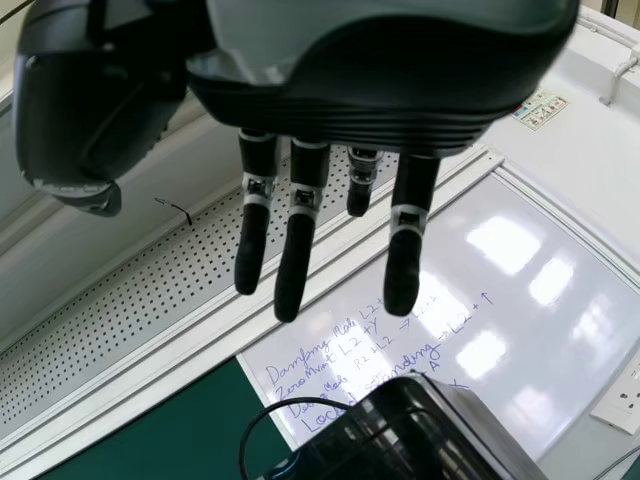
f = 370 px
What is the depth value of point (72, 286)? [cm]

About 53.4 centimetres.

